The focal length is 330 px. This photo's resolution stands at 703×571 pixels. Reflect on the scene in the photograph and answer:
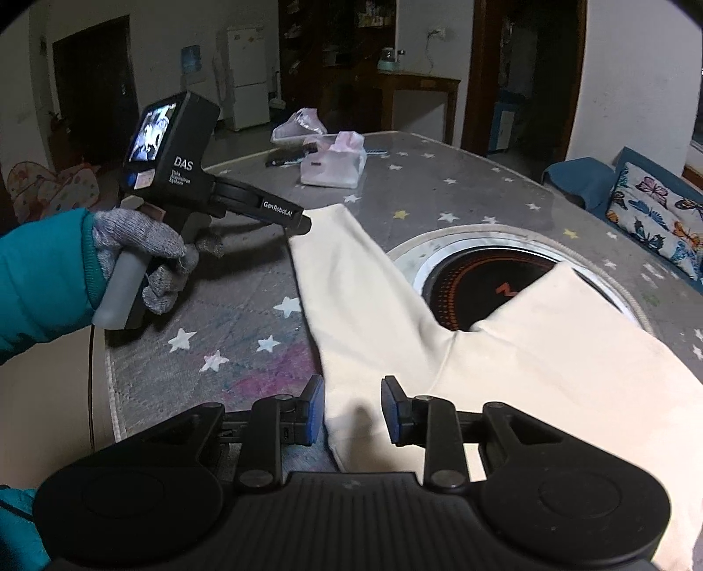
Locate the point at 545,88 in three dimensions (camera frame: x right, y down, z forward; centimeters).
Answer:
(216.6, -240.7, 256.7)

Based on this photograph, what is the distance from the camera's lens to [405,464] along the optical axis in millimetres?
170

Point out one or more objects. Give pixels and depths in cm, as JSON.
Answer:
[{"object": "grey star-patterned table cover", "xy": [246, 325], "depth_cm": 25.6}, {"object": "round cooktop", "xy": [488, 281], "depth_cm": 30.8}]

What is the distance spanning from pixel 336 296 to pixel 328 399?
0.095 m

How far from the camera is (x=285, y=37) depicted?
10.714 feet

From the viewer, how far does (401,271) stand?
0.315 meters

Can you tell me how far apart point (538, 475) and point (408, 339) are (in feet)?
0.623

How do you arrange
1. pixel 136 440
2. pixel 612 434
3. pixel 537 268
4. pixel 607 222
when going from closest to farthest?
pixel 136 440
pixel 612 434
pixel 537 268
pixel 607 222

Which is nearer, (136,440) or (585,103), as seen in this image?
(136,440)

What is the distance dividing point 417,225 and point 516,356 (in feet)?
0.687

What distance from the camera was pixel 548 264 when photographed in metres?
0.335

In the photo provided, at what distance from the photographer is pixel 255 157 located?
59.4cm

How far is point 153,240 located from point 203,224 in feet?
0.205

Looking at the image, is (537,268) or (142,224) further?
(537,268)

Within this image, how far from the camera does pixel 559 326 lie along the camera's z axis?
251 mm

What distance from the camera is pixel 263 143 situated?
3081 mm

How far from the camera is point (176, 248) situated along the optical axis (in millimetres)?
208

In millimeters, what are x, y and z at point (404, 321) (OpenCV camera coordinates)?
(41, 14, 251)
